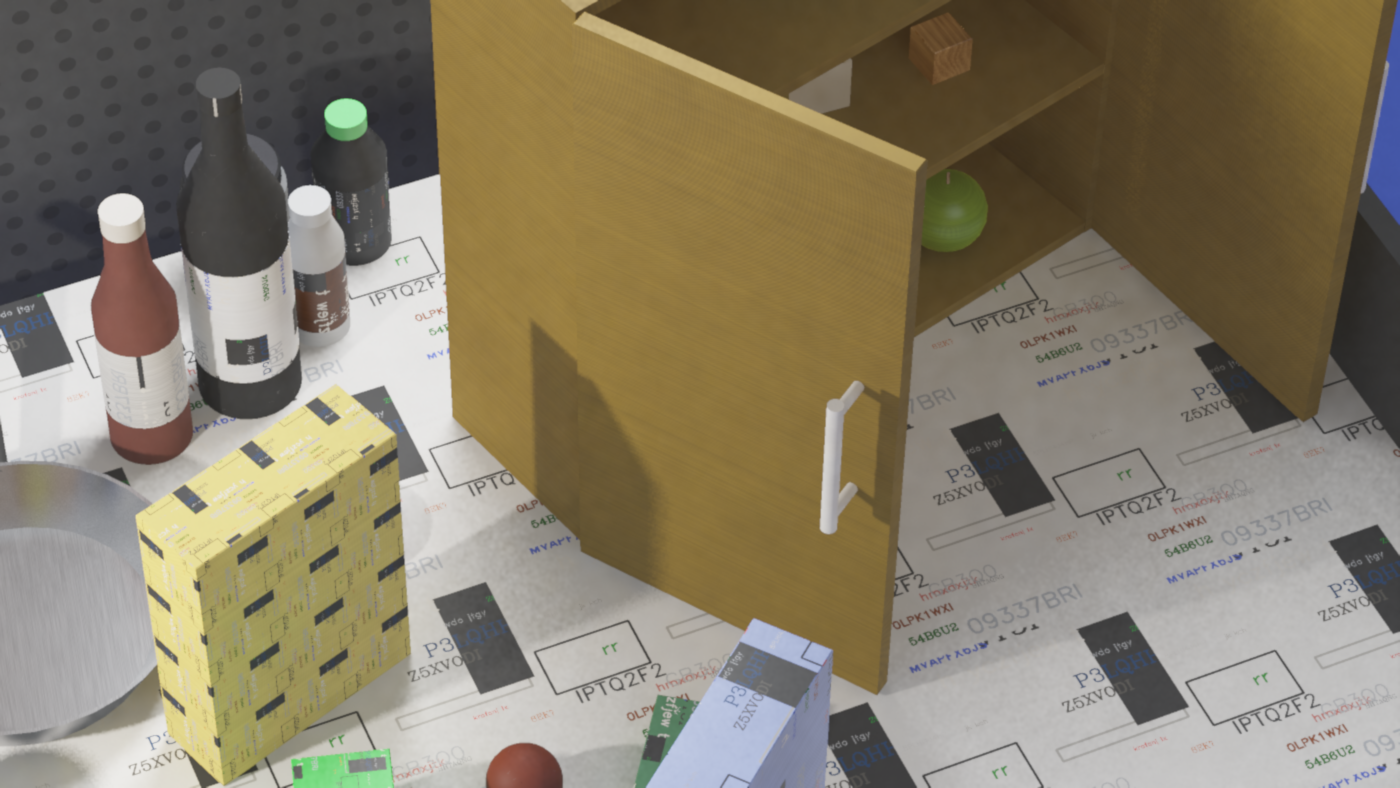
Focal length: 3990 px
The width of the box at x=277, y=582 is 0.6 ft.
In this image, the depth of the cube at x=940, y=48 is roughly 9.4 ft.
The scene depth at the box at x=277, y=582 is 8.4 ft.
Measured point to point, the cube at x=940, y=48 and the bottle at x=237, y=264 are 1.7 ft apart.
